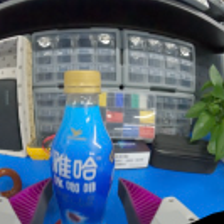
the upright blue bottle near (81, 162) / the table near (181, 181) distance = 32 cm
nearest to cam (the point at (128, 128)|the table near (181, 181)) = the table near (181, 181)
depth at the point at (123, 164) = 36 cm
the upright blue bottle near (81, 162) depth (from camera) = 10 cm
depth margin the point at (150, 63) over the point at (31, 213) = 38 cm
